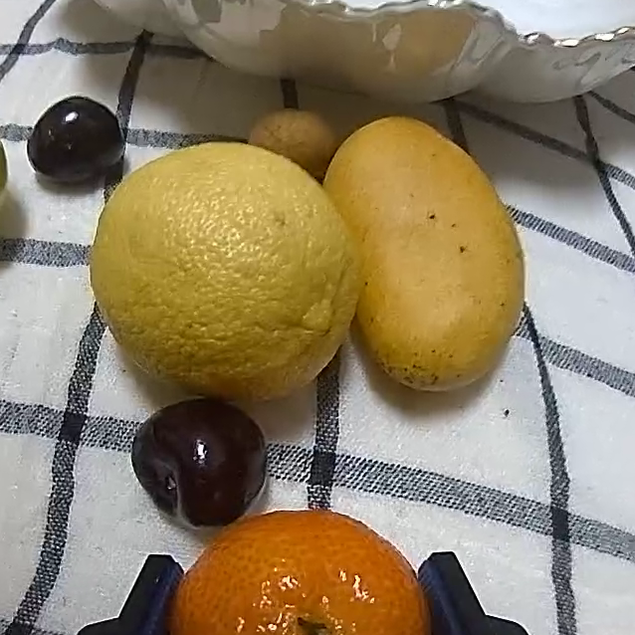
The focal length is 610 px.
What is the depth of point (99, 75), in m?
0.20
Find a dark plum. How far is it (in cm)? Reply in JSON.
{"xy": [199, 462], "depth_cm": 12.0}
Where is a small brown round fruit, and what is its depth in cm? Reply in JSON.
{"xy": [299, 134], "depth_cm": 16.5}
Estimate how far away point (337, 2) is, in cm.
13.2
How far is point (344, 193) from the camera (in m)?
0.15
